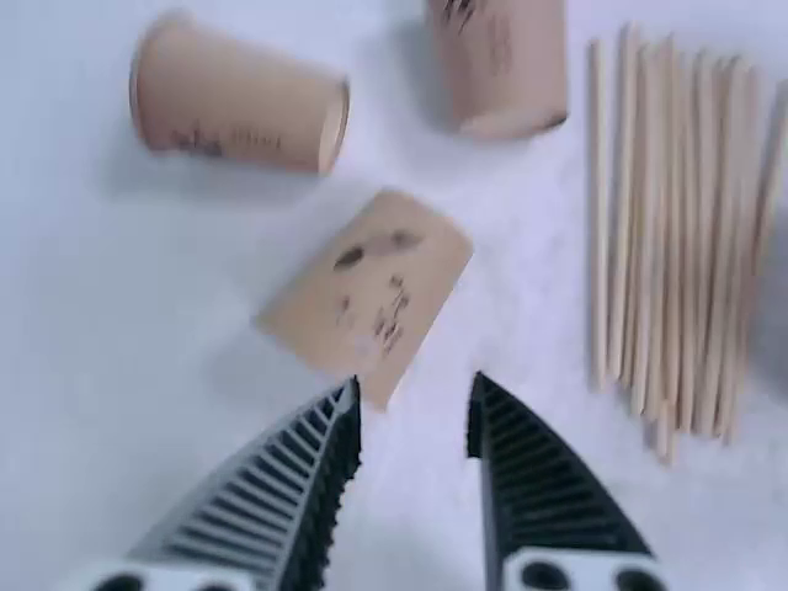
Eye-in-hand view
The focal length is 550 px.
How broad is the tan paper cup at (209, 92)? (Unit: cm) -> 5.7 cm.
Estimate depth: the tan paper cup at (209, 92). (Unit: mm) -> 250 mm.
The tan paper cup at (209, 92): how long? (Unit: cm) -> 10.3 cm.
